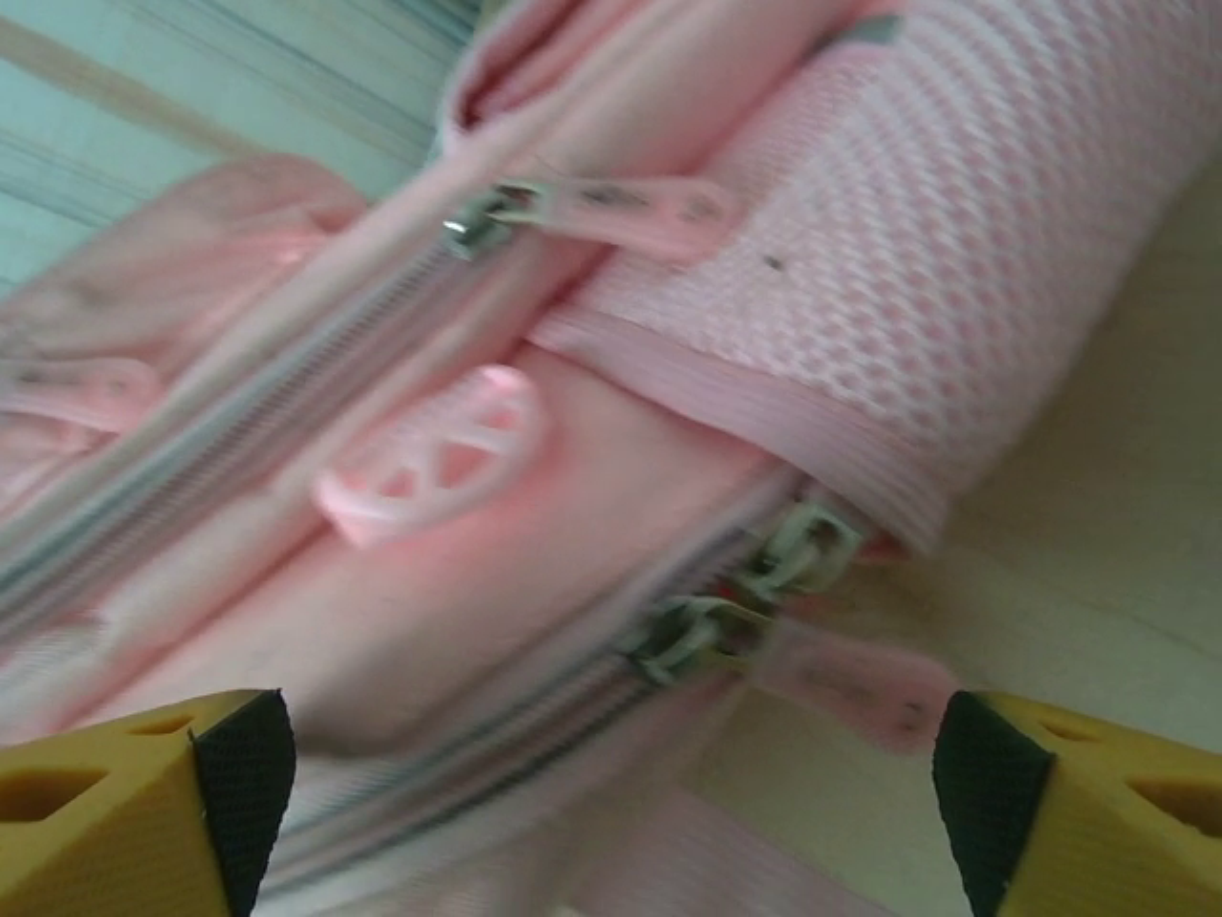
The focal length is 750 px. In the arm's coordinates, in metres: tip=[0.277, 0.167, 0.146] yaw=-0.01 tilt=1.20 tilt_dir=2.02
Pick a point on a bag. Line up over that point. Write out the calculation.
Bag: at (485, 463)
Going straight down, the gripper lands at: (675, 735)
Gap right in the image: about -0.008 m
Gap up in the image: about 0.035 m
Image right, in the arm's axes = (cos(yaw), sin(yaw)) = (cos(-0.01), sin(-0.01)) = (1.000, -0.010)
Image up, in the arm's axes = (-sin(yaw), cos(yaw)) = (0.010, 1.000)
Move = gap right * image right + gap up * image up = -0.008 * (1.000, -0.010) + 0.035 * (0.010, 1.000) = (-0.008, 0.035) m
New position = tip + move = (0.277, 0.167) + (-0.008, 0.035) = (0.269, 0.202) m
Distance to move = sqrt((-0.008)^2 + 0.035^2) = 0.036 m
Lined up before the move (within 0.02 m)? 0.036 >= 0.02, so no
